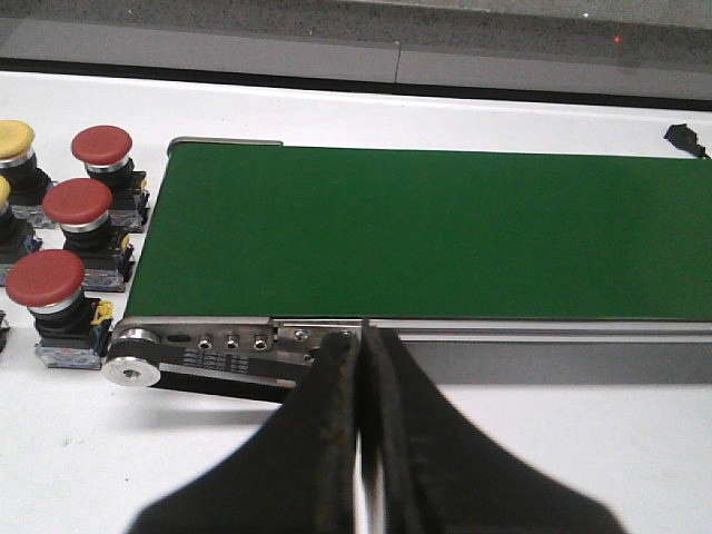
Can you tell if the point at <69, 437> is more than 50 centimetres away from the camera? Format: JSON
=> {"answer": false}
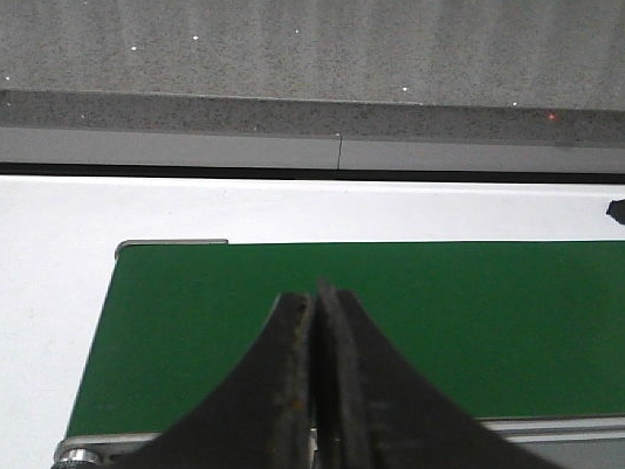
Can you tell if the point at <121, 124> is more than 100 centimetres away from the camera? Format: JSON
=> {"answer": false}
